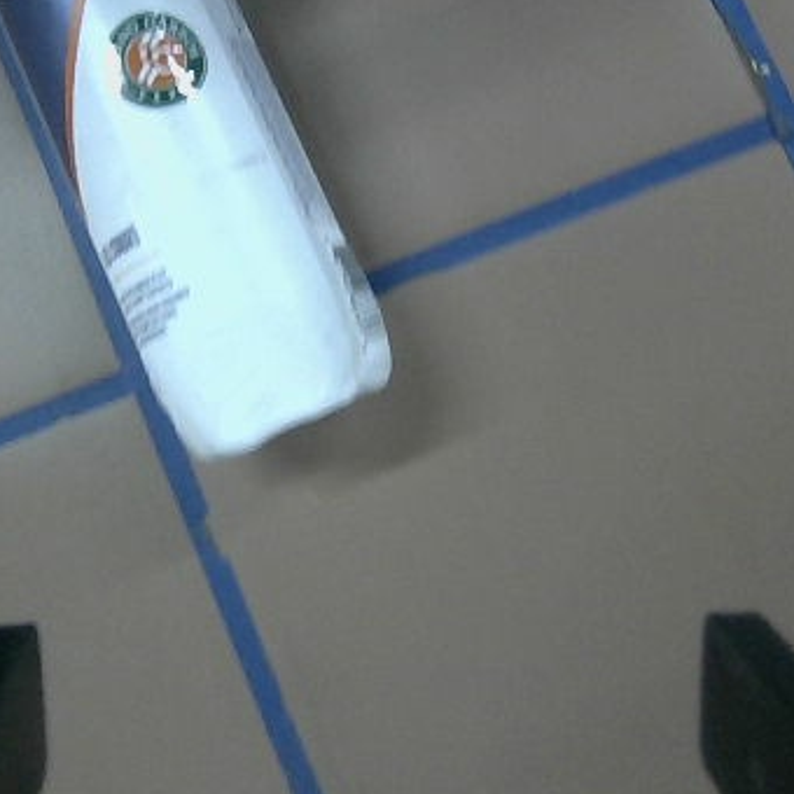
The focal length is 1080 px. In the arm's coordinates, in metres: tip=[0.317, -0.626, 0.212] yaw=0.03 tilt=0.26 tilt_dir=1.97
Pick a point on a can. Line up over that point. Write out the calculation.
Can: at (230, 265)
Where the gripper would land: (390, 510)
Gap right in the picture ≈ -0.042 m
Gap up in the picture ≈ 0.076 m
Picture right, in the arm's axes = (cos(yaw), sin(yaw)) = (cos(0.03), sin(0.03)) = (1.000, 0.030)
Picture up, in the arm's axes = (-sin(yaw), cos(yaw)) = (-0.030, 1.000)
Move = gap right · picture right + gap up · picture up = -0.042 · (1.000, 0.030) + 0.076 · (-0.030, 1.000) = (-0.044, 0.075) m
Goal = tip + move = (0.317, -0.626) + (-0.044, 0.075) = (0.273, -0.551) m
Distance to move = √((-0.044)² + 0.075²) = 0.087 m
Lined up already (within 0.02 m)? 0.087 ≥ 0.02, so no
